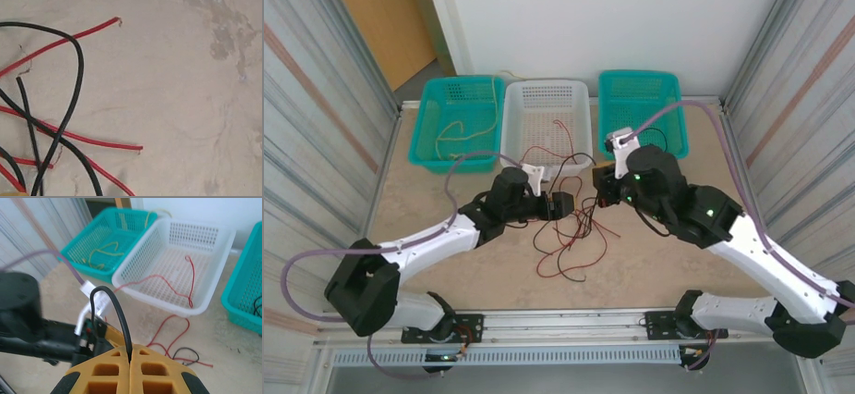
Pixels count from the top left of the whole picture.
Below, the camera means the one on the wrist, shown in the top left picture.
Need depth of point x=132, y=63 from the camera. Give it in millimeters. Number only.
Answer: 335
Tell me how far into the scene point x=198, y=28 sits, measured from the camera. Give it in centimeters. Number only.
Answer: 42.1
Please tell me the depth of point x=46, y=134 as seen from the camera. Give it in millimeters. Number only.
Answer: 262
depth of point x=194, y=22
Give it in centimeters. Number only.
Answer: 41.9
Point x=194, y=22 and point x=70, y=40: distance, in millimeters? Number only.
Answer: 179
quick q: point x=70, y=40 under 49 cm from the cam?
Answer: Yep.
